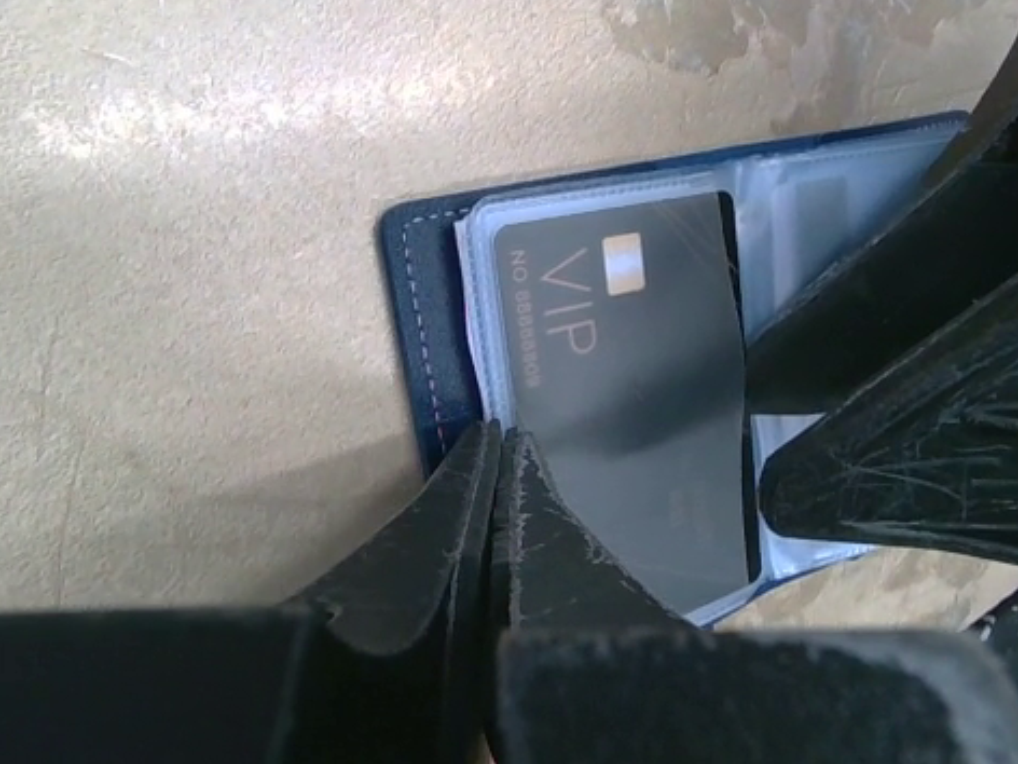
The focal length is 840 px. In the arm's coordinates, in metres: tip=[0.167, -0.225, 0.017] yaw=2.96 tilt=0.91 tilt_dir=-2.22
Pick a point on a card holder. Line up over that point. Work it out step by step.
Card holder: at (421, 324)
Spot straight below the gripper: (481, 440)
Error right in the picture ≈ -0.012 m
Error up in the picture ≈ 0.021 m
Picture right, in the arm's axes = (cos(yaw), sin(yaw)) = (cos(2.96), sin(2.96)) = (-0.984, 0.181)
Picture up, in the arm's axes = (-sin(yaw), cos(yaw)) = (-0.181, -0.984)
Move = error right × picture right + error up × picture up = -0.012 × (-0.984, 0.181) + 0.021 × (-0.181, -0.984) = (0.008, -0.023) m
Target = tip + move = (0.167, -0.225) + (0.008, -0.023) = (0.175, -0.248) m
Length of the move = √(0.008² + (-0.023)²) = 0.024 m
Lined up to begin with (within 0.02 m)? 0.024 ≥ 0.02, so no
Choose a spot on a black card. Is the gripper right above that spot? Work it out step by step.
Black card: at (620, 400)
Spot straight below the gripper: (481, 440)
Error right in the picture ≈ 0.026 m
Error up in the picture ≈ 0.006 m
Picture right, in the arm's axes = (cos(yaw), sin(yaw)) = (cos(2.96), sin(2.96)) = (-0.984, 0.181)
Picture up, in the arm's axes = (-sin(yaw), cos(yaw)) = (-0.181, -0.984)
Move = error right × picture right + error up × picture up = 0.026 × (-0.984, 0.181) + 0.006 × (-0.181, -0.984) = (-0.027, -0.001) m
Target = tip + move = (0.167, -0.225) + (-0.027, -0.001) = (0.140, -0.226) m
Length of the move = √((-0.027)² + (-0.001)²) = 0.027 m
Lined up (within 0.02 m)? 0.027 ≥ 0.02, so no
